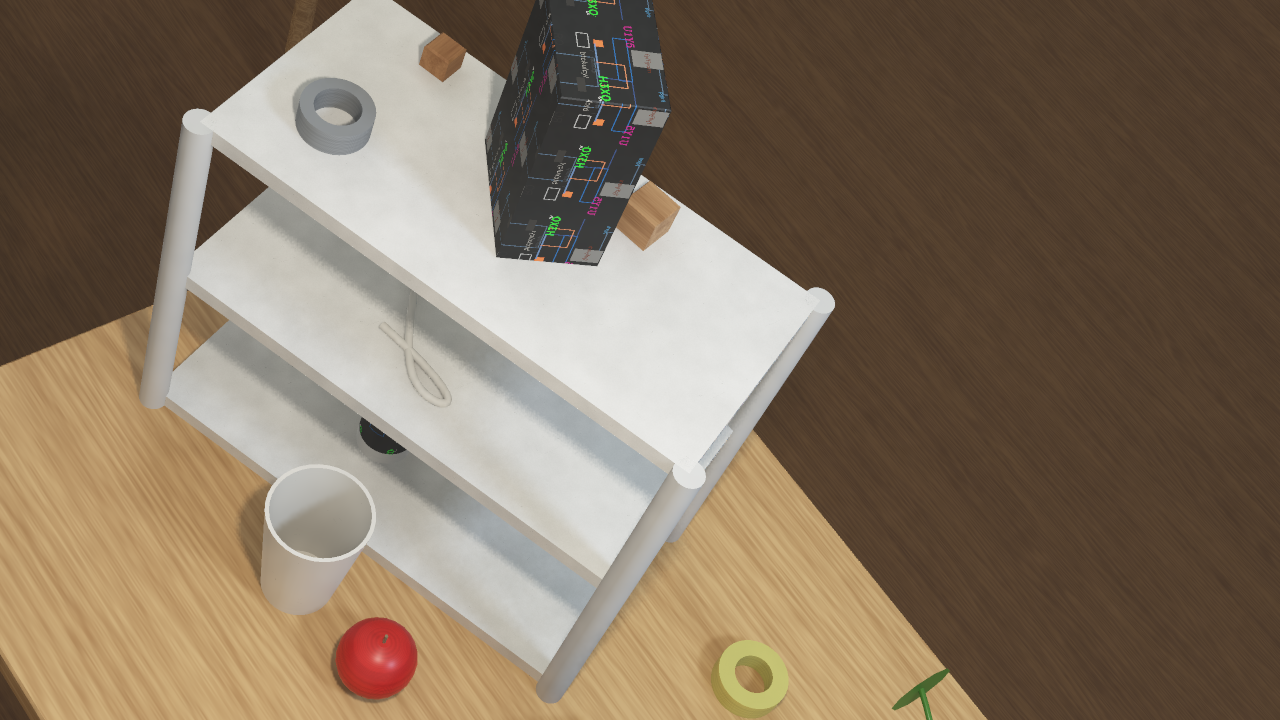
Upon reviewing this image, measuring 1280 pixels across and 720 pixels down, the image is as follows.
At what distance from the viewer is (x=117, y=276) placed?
2.285 m

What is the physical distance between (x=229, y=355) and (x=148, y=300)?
0.881m

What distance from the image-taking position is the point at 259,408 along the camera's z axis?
143.1cm

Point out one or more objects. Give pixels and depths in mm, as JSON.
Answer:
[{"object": "box", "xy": [574, 128], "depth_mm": 1076}]

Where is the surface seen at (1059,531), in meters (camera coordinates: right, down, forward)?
(0.587, 0.240, 2.523)

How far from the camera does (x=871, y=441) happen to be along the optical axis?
2.510 meters

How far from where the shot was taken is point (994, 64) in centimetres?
304.6

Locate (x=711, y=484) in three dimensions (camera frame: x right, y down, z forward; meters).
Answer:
(0.056, 0.098, 1.421)

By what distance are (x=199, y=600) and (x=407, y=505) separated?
17.8 centimetres

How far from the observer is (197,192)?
1207 mm

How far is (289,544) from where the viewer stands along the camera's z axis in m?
1.373

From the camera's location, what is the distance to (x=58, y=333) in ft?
7.262

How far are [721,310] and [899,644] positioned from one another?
1.430ft

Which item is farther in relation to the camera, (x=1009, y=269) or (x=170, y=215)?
(x=1009, y=269)

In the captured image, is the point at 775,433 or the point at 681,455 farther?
the point at 775,433

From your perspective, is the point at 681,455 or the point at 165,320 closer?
the point at 681,455

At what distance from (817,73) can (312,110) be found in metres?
1.821

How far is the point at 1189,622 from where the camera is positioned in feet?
8.212
